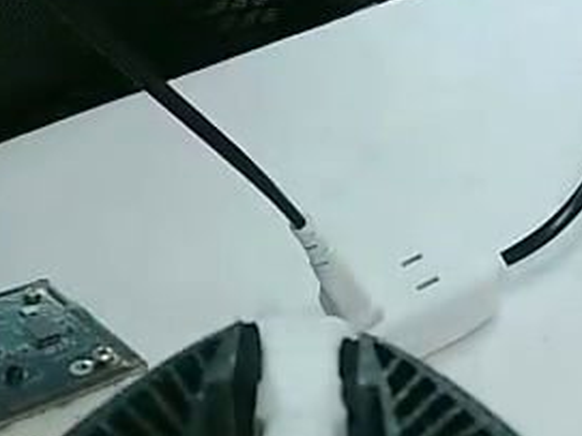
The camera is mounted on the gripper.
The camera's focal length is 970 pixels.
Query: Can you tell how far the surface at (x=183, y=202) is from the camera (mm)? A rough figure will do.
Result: 383 mm.
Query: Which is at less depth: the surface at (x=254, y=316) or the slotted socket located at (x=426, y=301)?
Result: The slotted socket located at (x=426, y=301).
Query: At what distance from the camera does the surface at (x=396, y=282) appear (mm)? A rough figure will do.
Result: 278 mm.
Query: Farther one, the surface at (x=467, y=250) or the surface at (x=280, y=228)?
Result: The surface at (x=280, y=228).
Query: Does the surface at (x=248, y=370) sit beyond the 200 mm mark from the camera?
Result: No.
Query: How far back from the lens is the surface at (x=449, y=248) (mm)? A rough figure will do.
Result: 291 mm.
